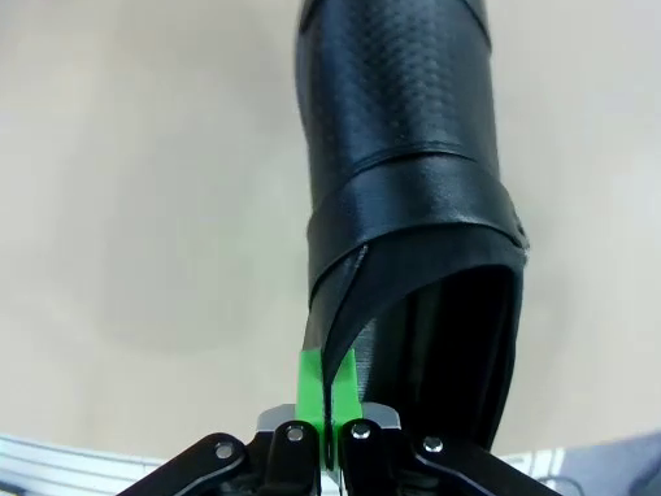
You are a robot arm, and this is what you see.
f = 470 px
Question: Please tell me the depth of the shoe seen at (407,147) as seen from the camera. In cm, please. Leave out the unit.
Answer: 12.9

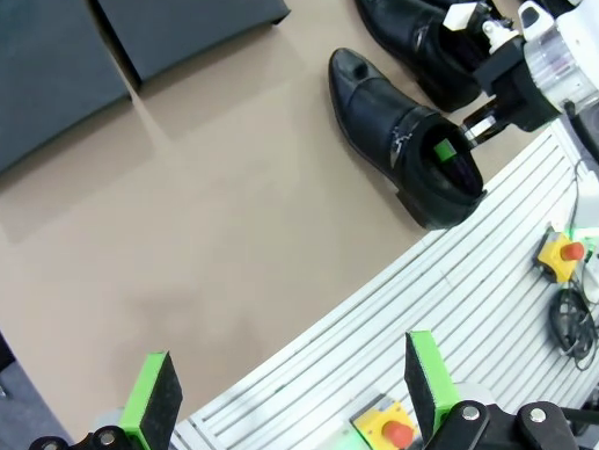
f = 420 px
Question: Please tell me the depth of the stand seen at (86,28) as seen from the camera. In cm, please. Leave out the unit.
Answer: 40.4

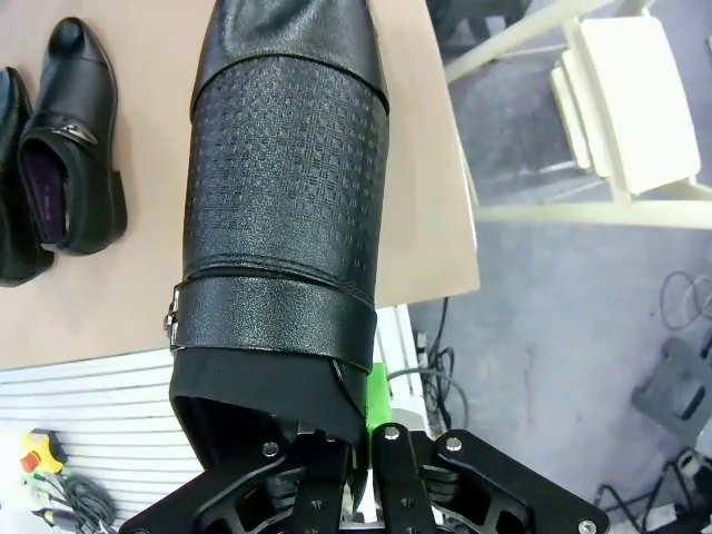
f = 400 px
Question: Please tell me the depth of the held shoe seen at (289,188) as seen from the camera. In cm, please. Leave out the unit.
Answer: 10.8

